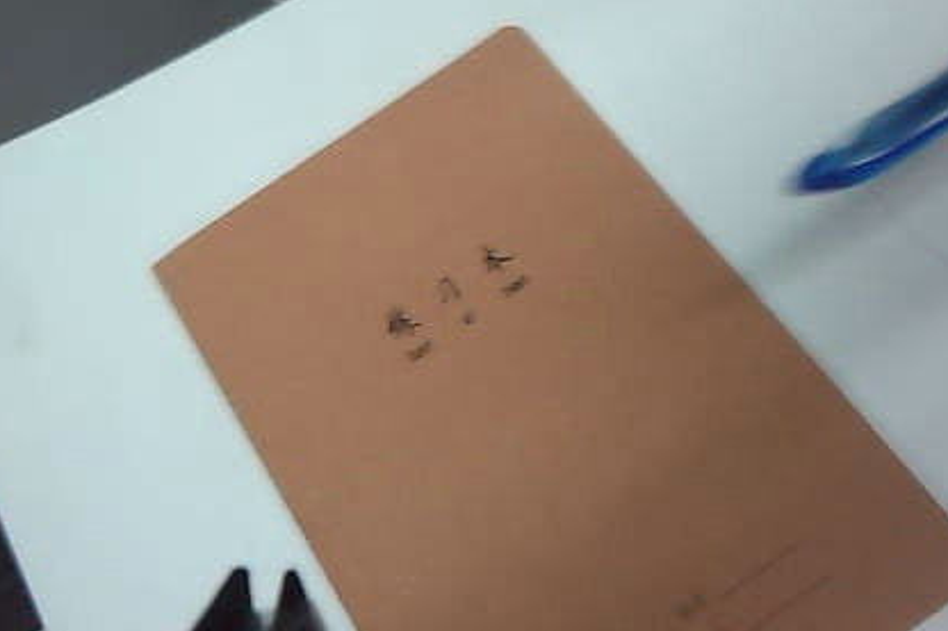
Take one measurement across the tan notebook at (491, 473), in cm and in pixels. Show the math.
Real size ≈ 17.8 cm
Opposite edges: (334, 582), (752, 294)
Size in the image = sqrt((752 - 334)^2 + (582 - 294)^2) = 508 px
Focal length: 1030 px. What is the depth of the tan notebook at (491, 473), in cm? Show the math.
Depth = focal length * real size / size in the image = 1030 * 17.8 / 508 = 36.1 cm
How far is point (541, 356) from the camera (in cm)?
37.3
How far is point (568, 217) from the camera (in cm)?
39.0
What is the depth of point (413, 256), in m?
0.398
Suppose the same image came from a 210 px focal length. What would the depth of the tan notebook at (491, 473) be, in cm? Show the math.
Depth = focal length * real size / size in the image = 210 * 17.8 / 508 = 7.4 cm
